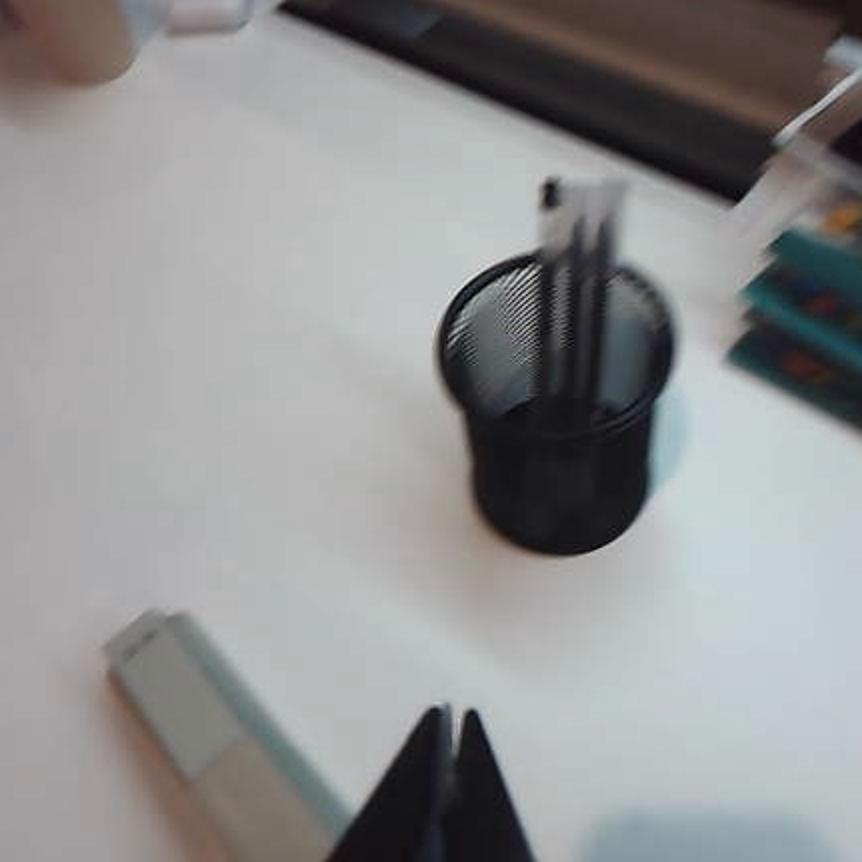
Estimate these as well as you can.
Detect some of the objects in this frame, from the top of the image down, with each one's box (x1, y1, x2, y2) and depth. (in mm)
1. black pen: [536, 176, 562, 412], 350 mm
2. black pen: [584, 206, 614, 420], 351 mm
3. black mesh pen holder: [436, 254, 674, 554], 346 mm

